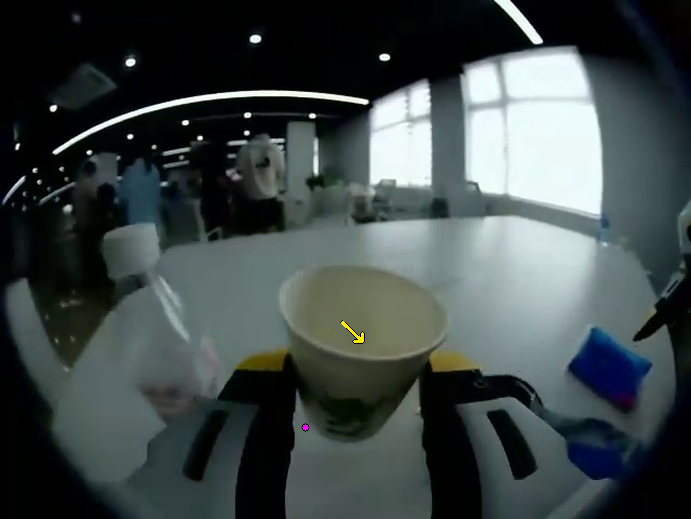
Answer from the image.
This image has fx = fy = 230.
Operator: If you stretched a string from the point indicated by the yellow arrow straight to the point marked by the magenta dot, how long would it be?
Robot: 10.5 cm
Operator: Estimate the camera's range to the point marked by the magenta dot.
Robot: 14.3 cm
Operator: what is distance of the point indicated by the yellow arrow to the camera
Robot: 12.1 cm
